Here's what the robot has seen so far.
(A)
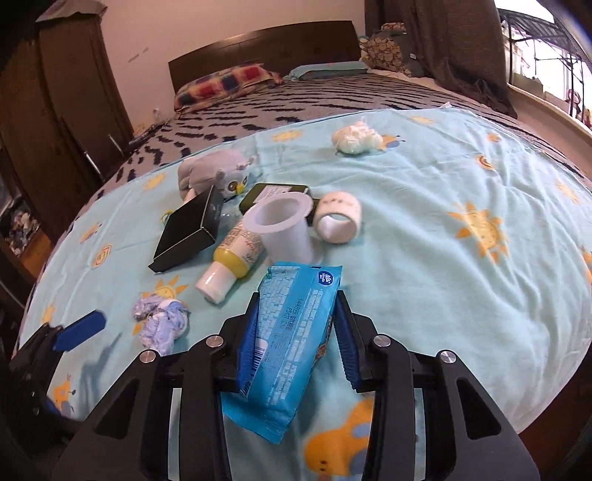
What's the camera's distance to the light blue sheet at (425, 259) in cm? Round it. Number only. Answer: 14
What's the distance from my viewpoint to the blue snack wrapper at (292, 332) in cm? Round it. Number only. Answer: 9
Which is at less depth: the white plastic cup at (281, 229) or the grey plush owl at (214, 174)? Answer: white plastic cup
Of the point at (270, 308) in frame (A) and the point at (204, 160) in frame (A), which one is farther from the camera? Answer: point at (204, 160) in frame (A)
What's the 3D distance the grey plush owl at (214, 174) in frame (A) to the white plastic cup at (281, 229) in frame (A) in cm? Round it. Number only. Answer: 15
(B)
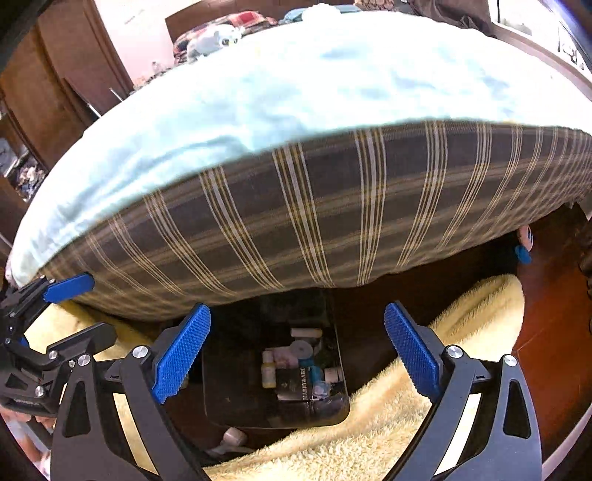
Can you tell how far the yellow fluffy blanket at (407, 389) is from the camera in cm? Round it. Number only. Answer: 24
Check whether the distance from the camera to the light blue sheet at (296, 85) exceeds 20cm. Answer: No.
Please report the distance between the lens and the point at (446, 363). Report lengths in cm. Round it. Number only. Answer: 6
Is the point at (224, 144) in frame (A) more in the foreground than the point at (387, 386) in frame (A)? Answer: No.
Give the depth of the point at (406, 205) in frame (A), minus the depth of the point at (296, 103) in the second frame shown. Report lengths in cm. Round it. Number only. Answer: 9
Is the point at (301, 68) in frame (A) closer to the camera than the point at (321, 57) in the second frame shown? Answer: No.
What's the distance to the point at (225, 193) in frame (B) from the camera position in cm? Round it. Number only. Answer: 11
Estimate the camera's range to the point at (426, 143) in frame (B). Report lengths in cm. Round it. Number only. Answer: 10
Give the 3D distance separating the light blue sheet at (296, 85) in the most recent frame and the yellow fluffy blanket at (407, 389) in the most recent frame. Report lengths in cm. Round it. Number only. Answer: 35
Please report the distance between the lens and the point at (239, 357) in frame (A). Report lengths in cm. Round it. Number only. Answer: 7
